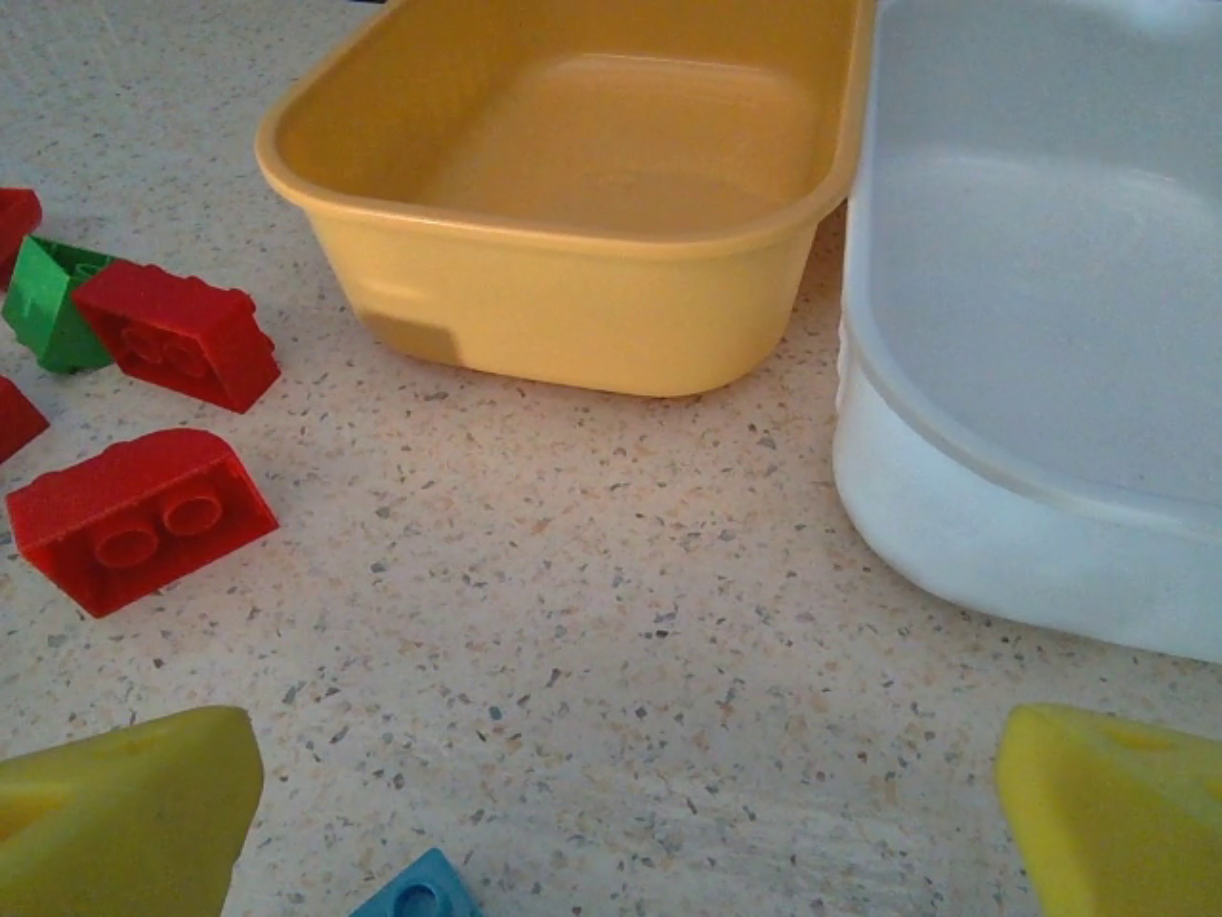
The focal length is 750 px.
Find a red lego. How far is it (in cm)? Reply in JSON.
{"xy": [128, 520], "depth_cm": 16.9}
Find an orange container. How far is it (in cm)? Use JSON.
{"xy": [575, 191], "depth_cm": 29.6}
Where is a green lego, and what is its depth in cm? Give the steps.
Position in the image: (41, 310)
Edges: (56, 371), (58, 243)
Apparent size = √((58 - 56)² + (371 - 243)²) = 128 px
Actual size ≈ 4.0 cm
Distance from the camera = focal length × actual size / apparent size = 750 × 4.0 / 128 = 23.4 cm
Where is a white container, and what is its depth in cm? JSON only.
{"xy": [1028, 434], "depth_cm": 22.2}
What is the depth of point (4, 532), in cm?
19.8
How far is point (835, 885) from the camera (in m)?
0.148
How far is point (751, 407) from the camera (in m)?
0.229
